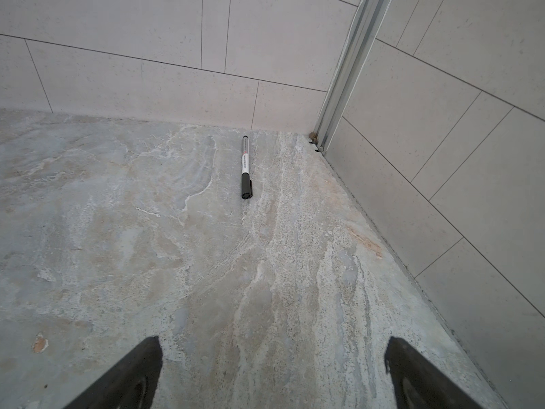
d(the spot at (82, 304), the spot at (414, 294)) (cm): 30.7
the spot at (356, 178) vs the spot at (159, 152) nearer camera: spot at (159, 152)
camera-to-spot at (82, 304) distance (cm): 17.3
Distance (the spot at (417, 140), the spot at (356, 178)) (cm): 12.2
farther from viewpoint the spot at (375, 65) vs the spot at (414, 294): spot at (375, 65)
